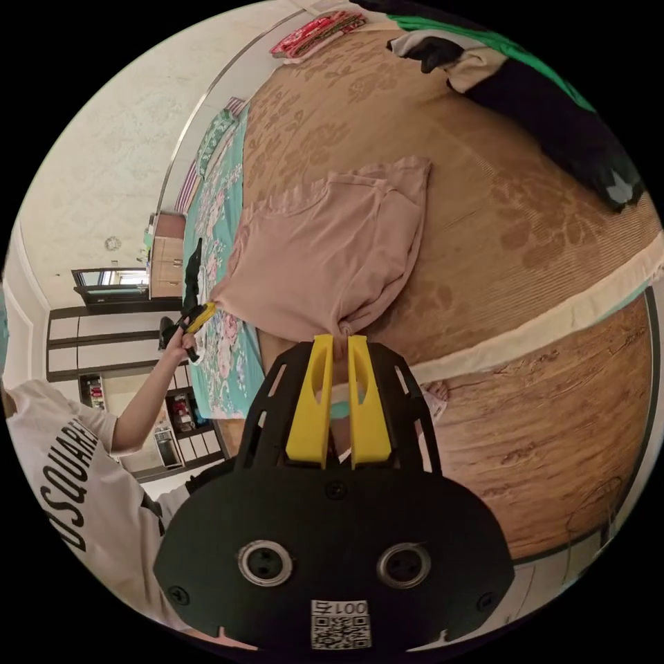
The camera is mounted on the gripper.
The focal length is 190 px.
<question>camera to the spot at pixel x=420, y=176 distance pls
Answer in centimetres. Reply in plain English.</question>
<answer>Maybe 20.2 centimeters.</answer>
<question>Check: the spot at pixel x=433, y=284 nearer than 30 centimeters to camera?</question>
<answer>yes</answer>
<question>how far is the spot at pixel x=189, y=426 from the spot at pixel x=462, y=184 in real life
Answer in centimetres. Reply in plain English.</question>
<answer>Roughly 445.9 centimeters.</answer>
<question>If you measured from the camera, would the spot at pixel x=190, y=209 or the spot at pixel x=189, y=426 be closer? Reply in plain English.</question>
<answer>That would be the spot at pixel x=190, y=209.</answer>
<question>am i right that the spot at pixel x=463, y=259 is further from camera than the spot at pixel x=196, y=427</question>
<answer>no</answer>
